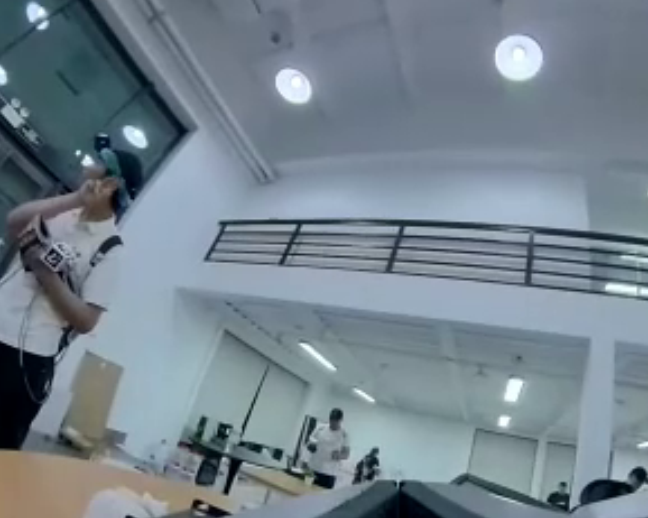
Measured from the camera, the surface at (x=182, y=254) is 509.4 centimeters away.
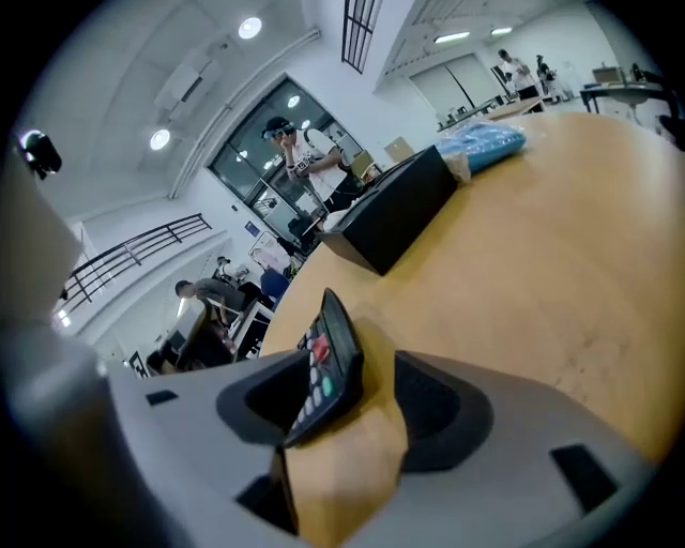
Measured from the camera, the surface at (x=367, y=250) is 20.4 centimeters away.
